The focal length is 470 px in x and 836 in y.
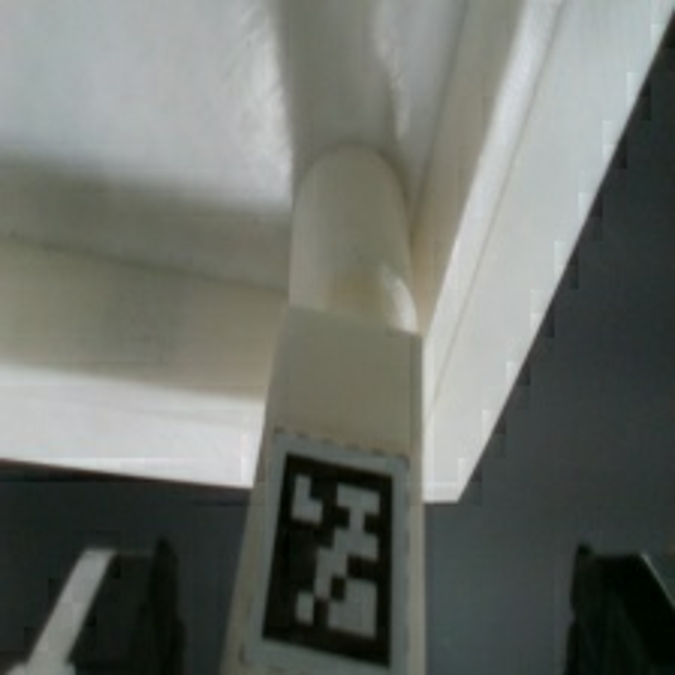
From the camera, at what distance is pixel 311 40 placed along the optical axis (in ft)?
0.37

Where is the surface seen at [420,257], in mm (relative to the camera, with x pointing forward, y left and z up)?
(129, -21, 11)

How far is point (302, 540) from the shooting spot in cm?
8.1

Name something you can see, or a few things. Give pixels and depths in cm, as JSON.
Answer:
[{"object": "tabletop", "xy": [152, 182], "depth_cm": 12.8}, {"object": "leg", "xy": [339, 453], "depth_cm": 8.8}]

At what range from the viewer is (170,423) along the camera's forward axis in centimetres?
13.3

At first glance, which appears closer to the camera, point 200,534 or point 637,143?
point 637,143

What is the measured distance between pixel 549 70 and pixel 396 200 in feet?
0.14

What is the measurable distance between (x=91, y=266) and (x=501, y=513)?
180 mm

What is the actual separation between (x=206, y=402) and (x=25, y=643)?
0.22m

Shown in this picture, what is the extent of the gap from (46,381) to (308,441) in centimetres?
7.8

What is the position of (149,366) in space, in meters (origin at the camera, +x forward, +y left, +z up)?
(0.127, 0.052, -0.005)

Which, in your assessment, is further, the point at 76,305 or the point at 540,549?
the point at 540,549

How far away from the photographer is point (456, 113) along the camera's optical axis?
0.11 metres

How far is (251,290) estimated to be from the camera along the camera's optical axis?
0.14 meters

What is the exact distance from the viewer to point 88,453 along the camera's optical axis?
0.14 m

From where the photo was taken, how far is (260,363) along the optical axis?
13.6 cm

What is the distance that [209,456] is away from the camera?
141 mm

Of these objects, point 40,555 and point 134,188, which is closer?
point 134,188
